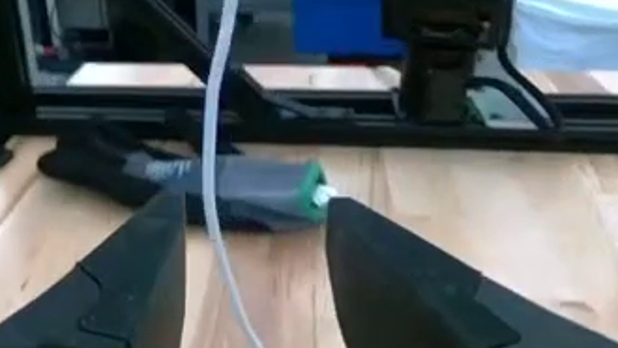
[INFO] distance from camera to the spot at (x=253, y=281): 353 mm
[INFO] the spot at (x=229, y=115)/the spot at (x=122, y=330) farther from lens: the spot at (x=229, y=115)
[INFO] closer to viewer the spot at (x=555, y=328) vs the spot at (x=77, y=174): the spot at (x=555, y=328)
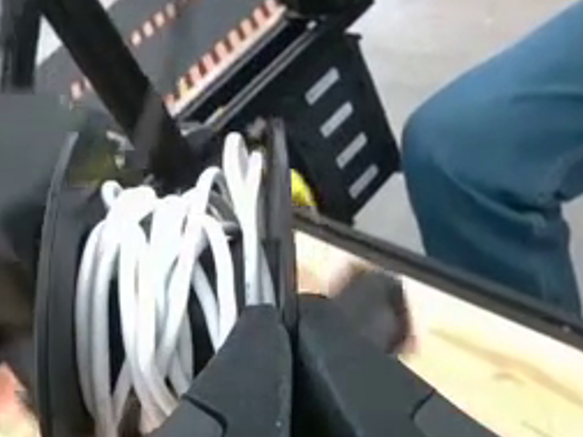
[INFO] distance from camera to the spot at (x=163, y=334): 118 mm
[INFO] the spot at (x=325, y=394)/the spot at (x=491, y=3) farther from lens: the spot at (x=491, y=3)
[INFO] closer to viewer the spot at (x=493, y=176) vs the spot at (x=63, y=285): the spot at (x=63, y=285)
